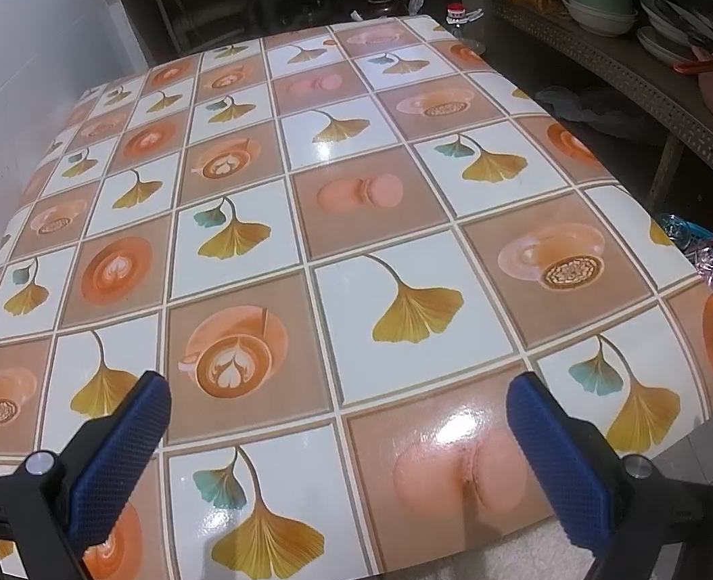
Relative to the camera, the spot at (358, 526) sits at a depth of 0.161 m.
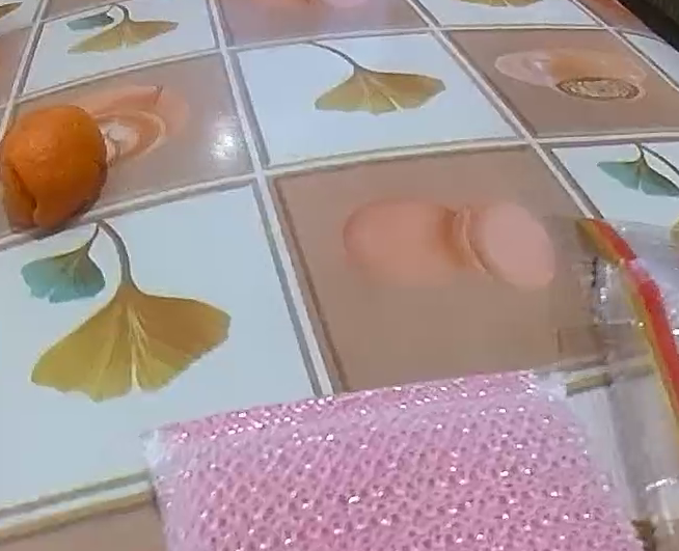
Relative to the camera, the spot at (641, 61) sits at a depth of 0.280 m.
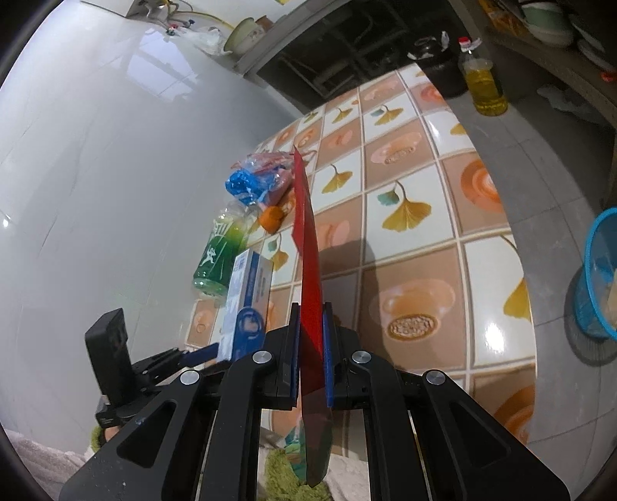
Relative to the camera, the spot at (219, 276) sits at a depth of 0.362 m.
